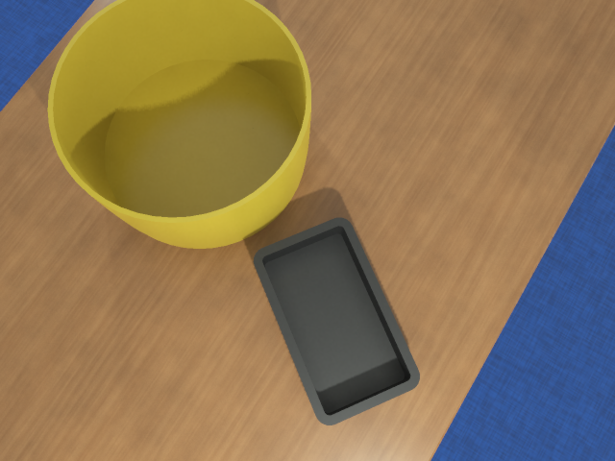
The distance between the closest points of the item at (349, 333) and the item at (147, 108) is 2 centimetres.
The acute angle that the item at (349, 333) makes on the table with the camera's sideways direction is 67 degrees.
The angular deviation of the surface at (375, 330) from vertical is 90 degrees.
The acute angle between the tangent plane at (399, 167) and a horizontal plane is 0 degrees.
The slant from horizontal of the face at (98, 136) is 86 degrees.
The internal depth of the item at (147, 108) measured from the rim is 11 centimetres.
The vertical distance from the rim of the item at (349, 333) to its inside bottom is 3 centimetres.
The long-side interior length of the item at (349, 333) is 15 centimetres.
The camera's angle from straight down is 14 degrees.
